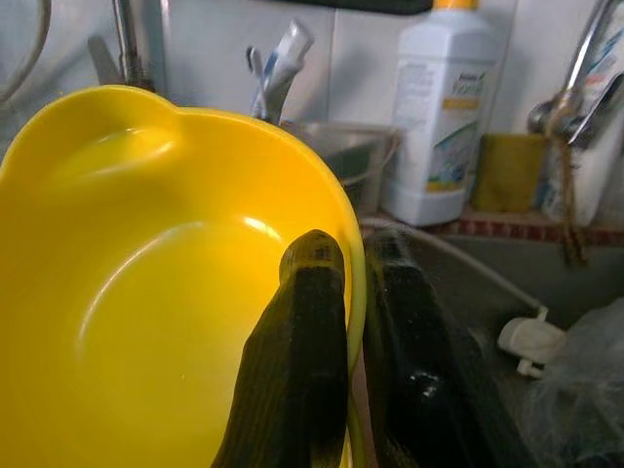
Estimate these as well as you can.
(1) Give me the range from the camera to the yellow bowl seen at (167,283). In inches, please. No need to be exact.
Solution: 6 in.
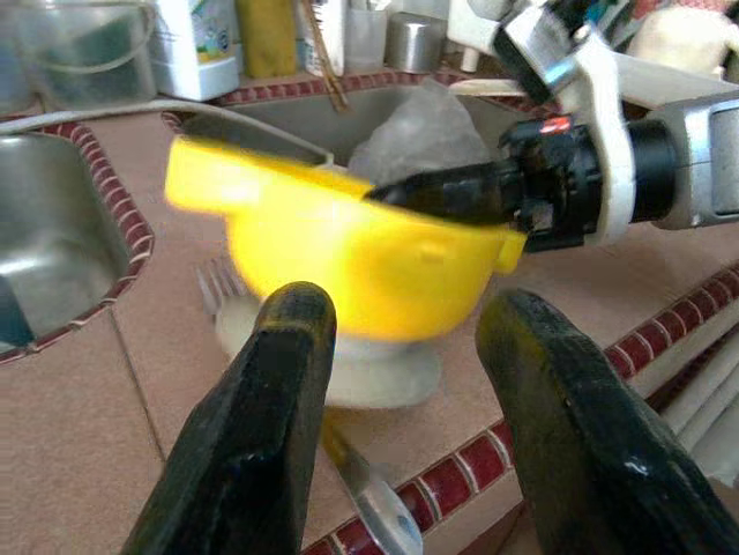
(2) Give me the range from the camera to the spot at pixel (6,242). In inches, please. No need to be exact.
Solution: 18 in.
